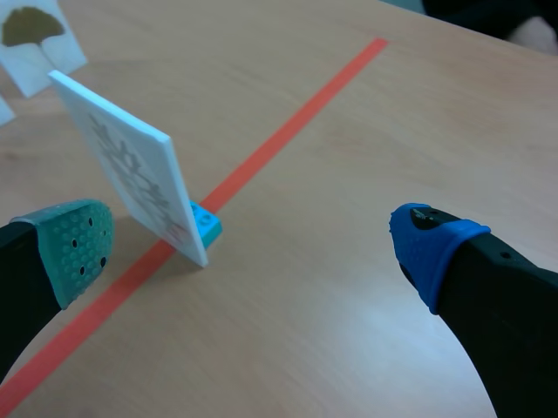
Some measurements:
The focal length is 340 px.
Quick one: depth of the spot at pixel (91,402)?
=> From the lens, the spot at pixel (91,402) is about 23.6 centimeters away.
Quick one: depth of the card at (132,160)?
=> From the lens, the card at (132,160) is about 21.5 centimeters away.
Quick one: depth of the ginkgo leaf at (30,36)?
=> From the lens, the ginkgo leaf at (30,36) is about 38.2 centimeters away.
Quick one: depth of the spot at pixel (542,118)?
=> From the lens, the spot at pixel (542,118) is about 38.6 centimeters away.
